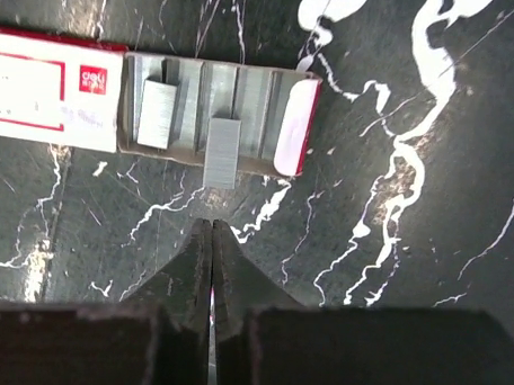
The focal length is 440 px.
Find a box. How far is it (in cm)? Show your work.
Pixel: (9, 81)
Edge pixels: (111, 152), (127, 50)
Apparent size = √((127 - 111)² + (152 - 50)²) = 103 px
Physical size ≈ 3.9 cm
Distance from the camera = focal length × physical size / apparent size = 440 × 3.9 / 103 = 16.7 cm
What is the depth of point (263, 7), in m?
0.156
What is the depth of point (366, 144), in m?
0.173
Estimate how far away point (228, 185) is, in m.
0.167
